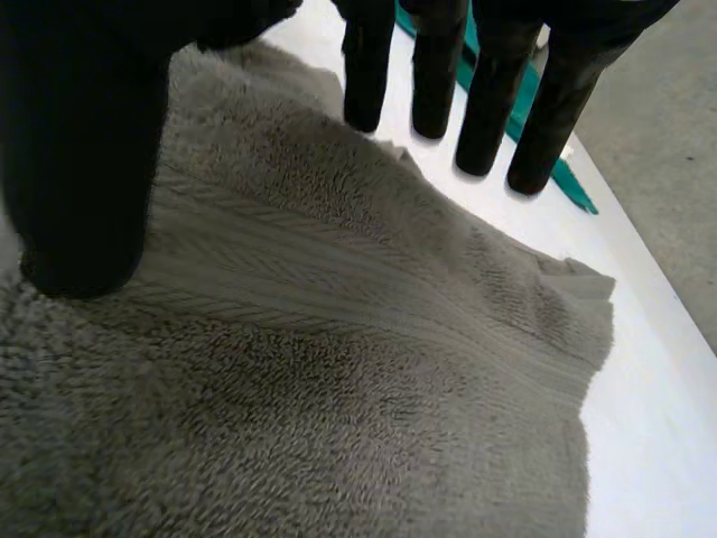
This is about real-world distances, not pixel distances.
Point (x=668, y=318) and point (x=671, y=288): distance? Say it as you would aloud. five inches
what is distance of point (x=608, y=495) to the camera
Say it as you would aloud. nine inches
Quick one: point (x=303, y=42) or point (x=678, y=304), which is farther out from the camera? point (x=678, y=304)
Which object lies further away from the lens, point (x=689, y=251) or point (x=668, y=318)? point (x=689, y=251)
Point (x=671, y=288) is how far from the camera? Say it as you would aloud. twenty-two inches
